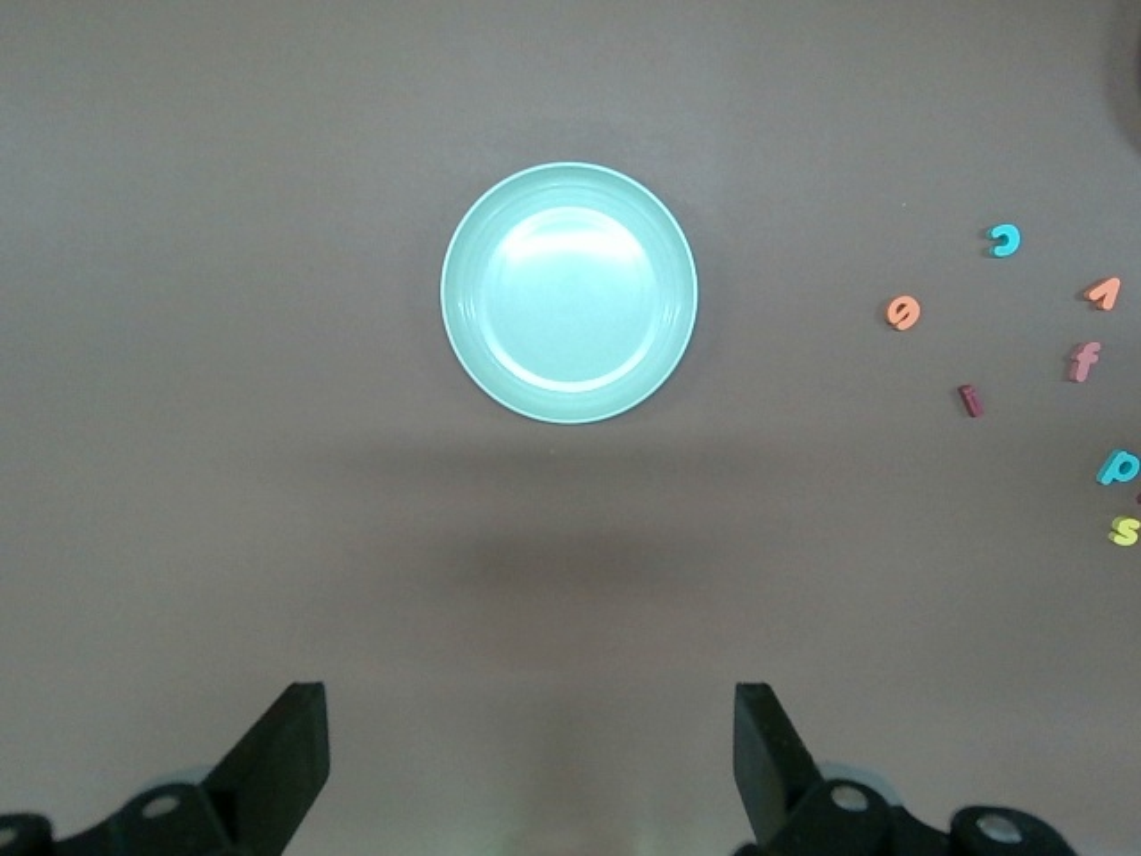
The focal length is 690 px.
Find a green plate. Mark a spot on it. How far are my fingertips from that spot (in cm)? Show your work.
Where the fingertips would meet: at (532, 696), depth ≈ 16.4 cm
Green plate: at (567, 289), depth ≈ 54.6 cm
Forward = object depth − fingertip depth = 54.6 − 16.4 = 38.2 cm
Right of the fingertips ≈ 0.4 cm
Down from the fingertips ≈ -17.7 cm
Distance = √(forward² + right² + down²) = √(38.2² + 0.4² + (-17.7)²) = 42.1 cm
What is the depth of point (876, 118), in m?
0.529
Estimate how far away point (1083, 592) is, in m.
0.608
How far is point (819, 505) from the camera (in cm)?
58.8
